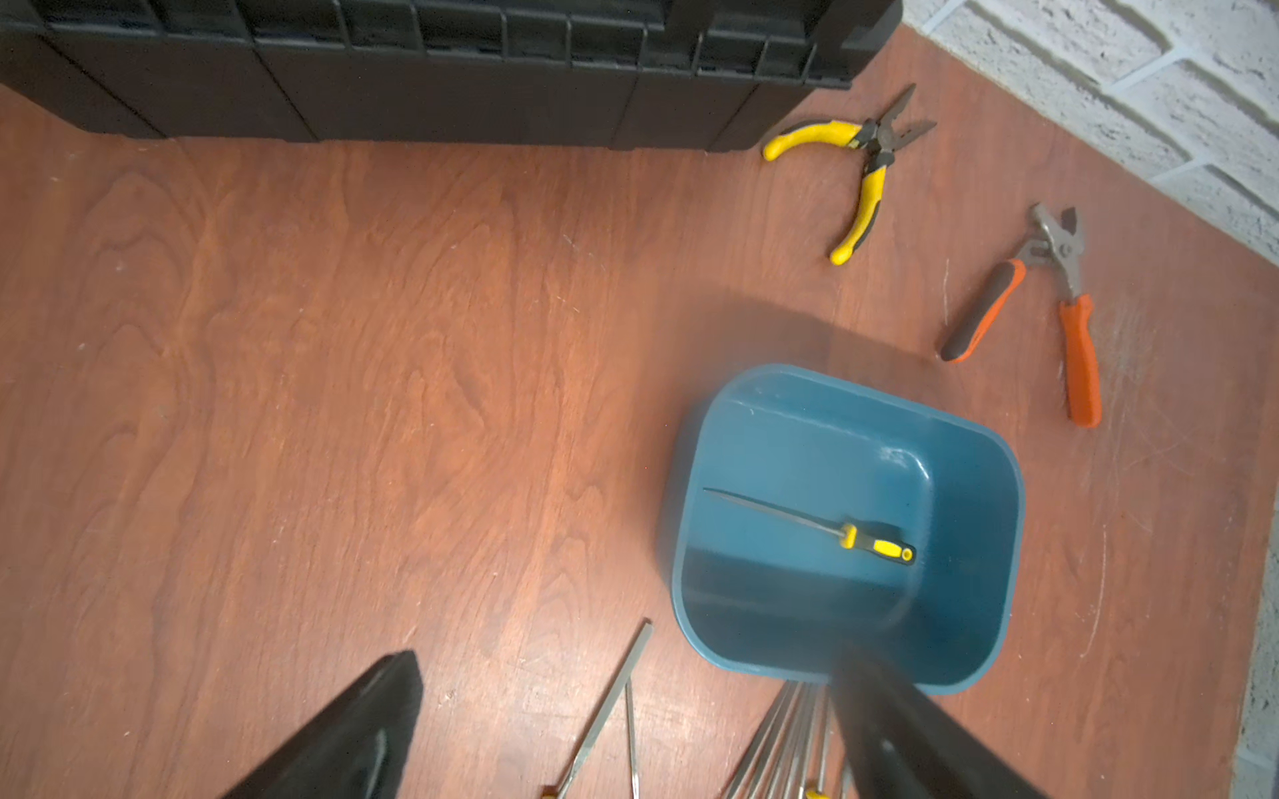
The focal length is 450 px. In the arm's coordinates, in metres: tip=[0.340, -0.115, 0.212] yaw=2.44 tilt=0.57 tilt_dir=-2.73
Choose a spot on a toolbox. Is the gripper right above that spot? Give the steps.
Toolbox: pixel (606, 73)
Going straight down, the gripper lands at: (545, 506)
Gap right in the image ≈ 0.022 m
Gap up in the image ≈ 0.205 m
Image right, in the arm's axes = (cos(yaw), sin(yaw)) = (cos(2.44), sin(2.44)) = (-0.764, 0.645)
Image up, in the arm's axes = (-sin(yaw), cos(yaw)) = (-0.645, -0.764)
Move = gap right · image right + gap up · image up = 0.022 · (-0.764, 0.645) + 0.205 · (-0.645, -0.764) = (-0.149, -0.142) m
Target = tip + move = (0.340, -0.115) + (-0.149, -0.142) = (0.191, -0.257) m
Distance to move = √((-0.149)² + (-0.142)²) = 0.206 m
Lined up (within 0.02 m)? 0.206 ≥ 0.02, so no
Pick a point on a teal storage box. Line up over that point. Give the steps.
Teal storage box: pixel (797, 439)
Going straight down, the gripper lands at: (545, 506)
Gap right in the image ≈ 0.182 m
Gap up in the image ≈ 0.037 m
Image right, in the arm's axes = (cos(yaw), sin(yaw)) = (cos(2.44), sin(2.44)) = (-0.764, 0.645)
Image up, in the arm's axes = (-sin(yaw), cos(yaw)) = (-0.645, -0.764)
Move = gap right · image right + gap up · image up = 0.182 · (-0.764, 0.645) + 0.037 · (-0.645, -0.764) = (-0.163, 0.089) m
Target = tip + move = (0.340, -0.115) + (-0.163, 0.089) = (0.177, -0.026) m
Distance to move = √((-0.163)² + 0.089²) = 0.186 m
Already lined up (within 0.02 m)? 0.186 ≥ 0.02, so no
